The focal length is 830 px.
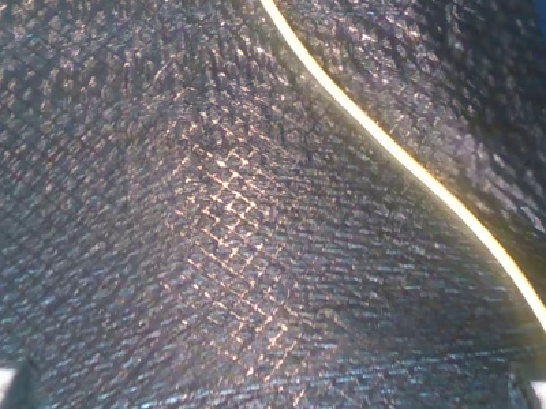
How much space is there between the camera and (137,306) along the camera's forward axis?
0.422 metres

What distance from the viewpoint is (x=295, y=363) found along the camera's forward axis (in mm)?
412

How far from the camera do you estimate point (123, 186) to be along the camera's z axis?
1.468 feet

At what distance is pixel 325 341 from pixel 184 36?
0.641 feet

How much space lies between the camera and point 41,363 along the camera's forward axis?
0.409m

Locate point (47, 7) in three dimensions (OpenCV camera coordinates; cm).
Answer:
(-13.2, -11.5, 48.5)

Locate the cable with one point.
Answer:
(377, 131)

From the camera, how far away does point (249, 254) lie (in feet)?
1.427

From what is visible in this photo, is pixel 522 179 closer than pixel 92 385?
No

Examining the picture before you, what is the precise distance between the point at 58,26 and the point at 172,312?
0.184 metres

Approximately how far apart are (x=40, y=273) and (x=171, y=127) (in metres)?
0.105

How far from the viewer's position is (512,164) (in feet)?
1.515

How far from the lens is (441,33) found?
0.490 meters

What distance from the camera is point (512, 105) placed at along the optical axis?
476 millimetres

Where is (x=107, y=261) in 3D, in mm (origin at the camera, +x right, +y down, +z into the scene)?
(-86, 29, 431)

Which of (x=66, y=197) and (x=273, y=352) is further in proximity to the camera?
(x=66, y=197)

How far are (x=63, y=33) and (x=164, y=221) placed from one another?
0.131 metres

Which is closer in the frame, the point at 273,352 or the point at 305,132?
the point at 273,352
